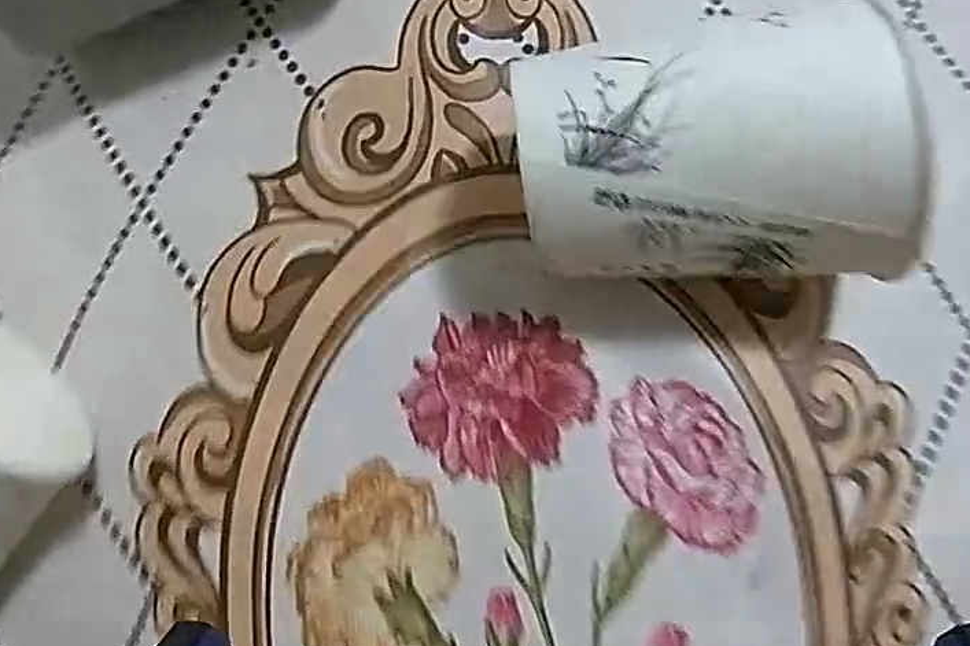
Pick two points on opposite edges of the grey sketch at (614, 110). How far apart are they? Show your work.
Physical span ≈ 2.3 cm
Edge pixels: (565, 105), (674, 116)
Span in pixels = √((674 − 565)² + (116 − 105)²) = 110 px
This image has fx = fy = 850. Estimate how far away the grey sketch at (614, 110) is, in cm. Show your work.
Depth = focal length × physical span / span in pixels = 850 × 2.3 / 110 = 17.8 cm
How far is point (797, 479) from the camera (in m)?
0.226
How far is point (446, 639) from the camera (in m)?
0.214
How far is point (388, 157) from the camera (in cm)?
22.4
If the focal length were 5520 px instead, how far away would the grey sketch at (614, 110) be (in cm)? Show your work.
Depth = focal length × physical span / span in pixels = 5520 × 2.3 / 110 = 115.4 cm
